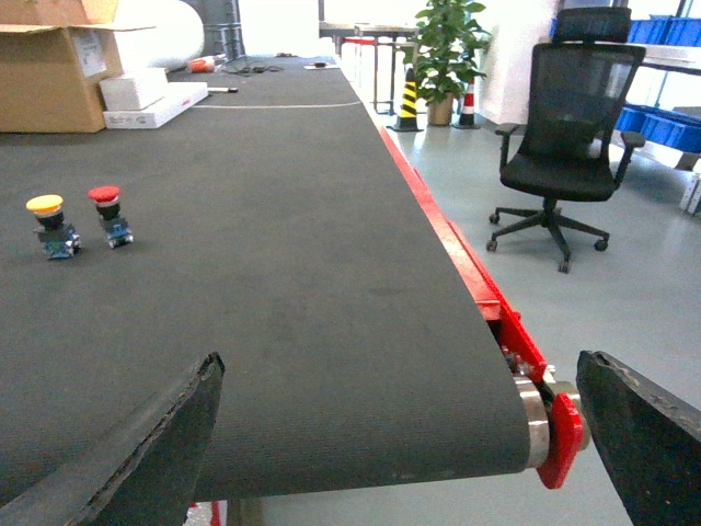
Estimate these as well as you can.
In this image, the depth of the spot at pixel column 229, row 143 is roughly 1.093 meters.
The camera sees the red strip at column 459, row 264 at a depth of 0.589 meters.
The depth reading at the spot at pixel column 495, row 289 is 0.539 meters.
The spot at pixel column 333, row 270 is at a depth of 0.568 meters.
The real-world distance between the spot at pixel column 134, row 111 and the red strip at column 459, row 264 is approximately 1.044 meters.
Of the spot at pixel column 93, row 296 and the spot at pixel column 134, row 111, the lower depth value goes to the spot at pixel column 93, row 296.
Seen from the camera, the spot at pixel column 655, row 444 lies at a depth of 0.076 meters.
